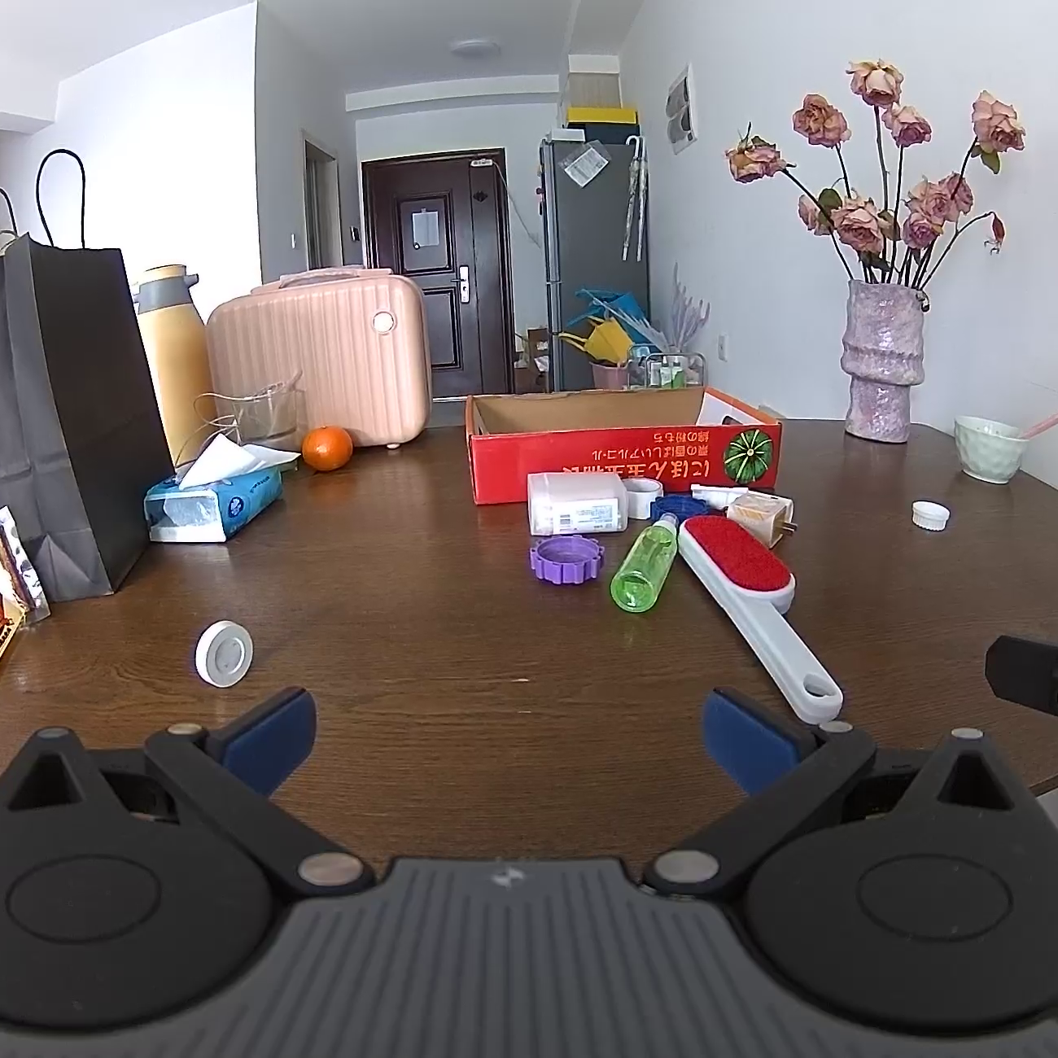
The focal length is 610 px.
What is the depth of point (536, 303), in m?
4.747
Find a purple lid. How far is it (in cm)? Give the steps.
Pixel: (561, 560)
Endpoints: (530, 559), (602, 559)
Span in pixels = 602 − 530 = 72 px
Real span ≈ 5.2 cm
Depth = focal length × real span ÷ span in pixels = 610 × 5.2 ÷ 72 = 44.1 cm
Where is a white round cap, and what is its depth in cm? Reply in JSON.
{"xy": [222, 655], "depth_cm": 33.8}
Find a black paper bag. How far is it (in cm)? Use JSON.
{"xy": [64, 435], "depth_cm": 39.8}
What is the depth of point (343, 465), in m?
0.753
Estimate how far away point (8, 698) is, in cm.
31.4
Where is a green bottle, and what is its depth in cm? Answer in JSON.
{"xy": [638, 582], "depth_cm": 39.8}
